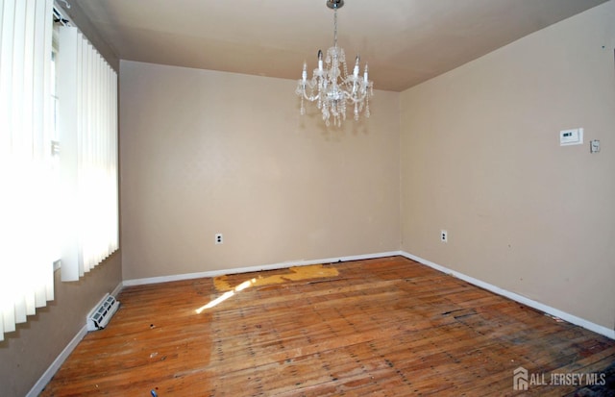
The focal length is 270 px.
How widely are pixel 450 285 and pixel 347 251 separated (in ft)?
4.68

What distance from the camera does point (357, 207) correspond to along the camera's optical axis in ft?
13.5

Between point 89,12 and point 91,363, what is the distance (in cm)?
263

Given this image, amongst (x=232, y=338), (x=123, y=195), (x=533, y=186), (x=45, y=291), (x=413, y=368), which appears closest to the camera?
(x=45, y=291)

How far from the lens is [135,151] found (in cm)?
315

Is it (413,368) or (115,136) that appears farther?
(115,136)

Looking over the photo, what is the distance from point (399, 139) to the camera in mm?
4285

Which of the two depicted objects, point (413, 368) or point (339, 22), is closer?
point (413, 368)

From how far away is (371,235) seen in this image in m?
4.19

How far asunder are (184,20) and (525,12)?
2.72 m

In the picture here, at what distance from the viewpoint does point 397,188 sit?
4309mm

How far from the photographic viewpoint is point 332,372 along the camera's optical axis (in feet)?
5.75

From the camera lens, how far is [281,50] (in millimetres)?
2771

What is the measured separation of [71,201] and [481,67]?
3954 mm

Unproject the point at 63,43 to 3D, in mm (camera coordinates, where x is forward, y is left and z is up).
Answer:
(1828, 1636, 1039)

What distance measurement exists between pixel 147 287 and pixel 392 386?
279 cm

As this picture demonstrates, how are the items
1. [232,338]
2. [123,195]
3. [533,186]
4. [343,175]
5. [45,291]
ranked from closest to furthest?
[45,291] → [232,338] → [533,186] → [123,195] → [343,175]

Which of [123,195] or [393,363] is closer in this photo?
[393,363]

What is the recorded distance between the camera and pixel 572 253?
2275 millimetres

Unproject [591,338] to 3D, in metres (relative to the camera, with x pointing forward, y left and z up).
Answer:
(2.05, -2.14, -1.06)

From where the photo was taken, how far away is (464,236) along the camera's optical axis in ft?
10.7

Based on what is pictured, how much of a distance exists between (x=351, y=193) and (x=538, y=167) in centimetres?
216

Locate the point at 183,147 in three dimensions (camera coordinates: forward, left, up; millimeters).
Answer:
(3312, 1514, 620)
